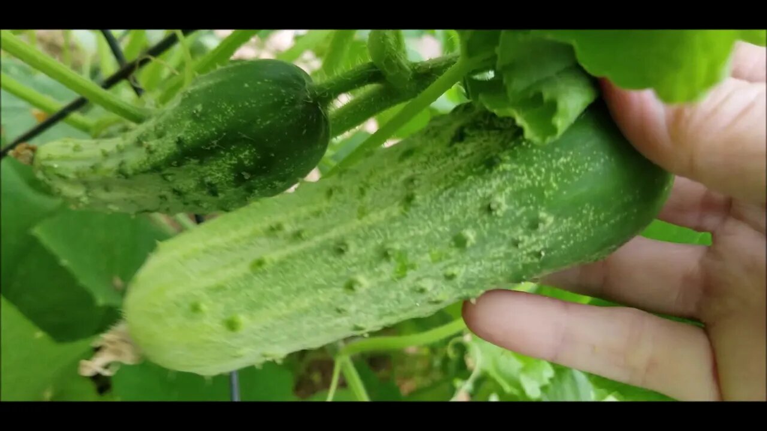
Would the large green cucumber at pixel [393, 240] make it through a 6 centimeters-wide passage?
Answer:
yes
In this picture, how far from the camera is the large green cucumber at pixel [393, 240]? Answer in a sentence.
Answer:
The estimated depth of the large green cucumber at pixel [393, 240] from the camera is 20.5 centimeters.
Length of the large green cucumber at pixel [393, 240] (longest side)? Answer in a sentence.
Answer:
Taking its longest dimension, the large green cucumber at pixel [393, 240] measures about 11.8 centimeters.
